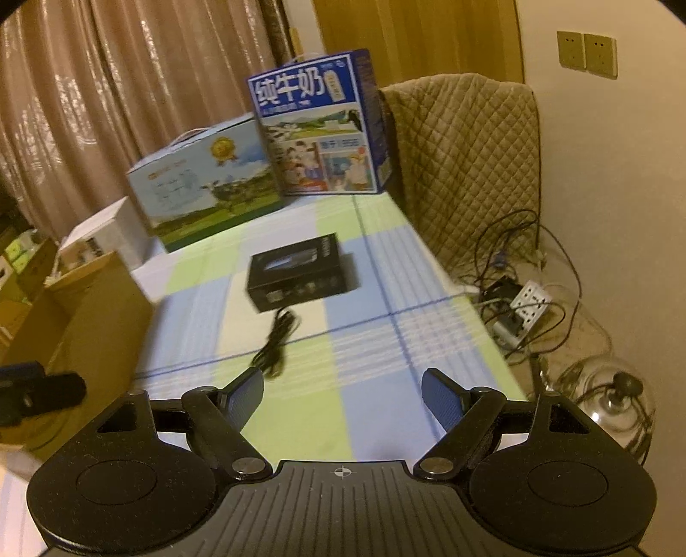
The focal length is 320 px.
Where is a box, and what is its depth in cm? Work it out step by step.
Location: (298, 272)
Endpoints: (246, 287), (343, 261)
Size in the image = √((343 − 246)² + (287 − 261)²) = 100 px
True size ≈ 12.7 cm
Distance from the camera = focal length × true size ÷ size in the image = 320 × 12.7 ÷ 100 = 40.6 cm
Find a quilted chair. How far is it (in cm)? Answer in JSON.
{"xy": [467, 163], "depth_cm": 66.2}
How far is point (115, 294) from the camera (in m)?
0.381
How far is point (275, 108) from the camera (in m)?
0.524
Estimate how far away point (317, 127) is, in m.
0.529
